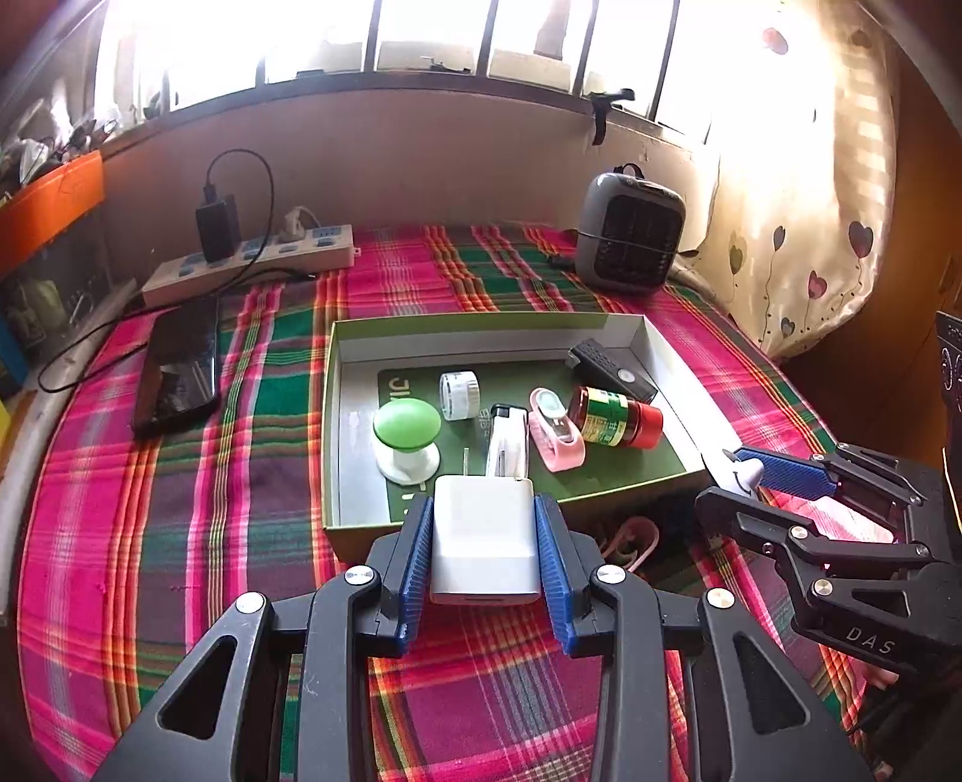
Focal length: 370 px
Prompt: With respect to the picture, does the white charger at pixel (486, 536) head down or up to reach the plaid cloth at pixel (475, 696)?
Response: down

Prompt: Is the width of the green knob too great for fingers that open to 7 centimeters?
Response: no

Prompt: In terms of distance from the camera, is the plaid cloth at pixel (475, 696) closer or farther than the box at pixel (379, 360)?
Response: closer

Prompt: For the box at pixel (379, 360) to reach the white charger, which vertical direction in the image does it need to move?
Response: down

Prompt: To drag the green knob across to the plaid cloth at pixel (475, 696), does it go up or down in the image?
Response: down

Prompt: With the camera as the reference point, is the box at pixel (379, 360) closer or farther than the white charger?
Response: farther

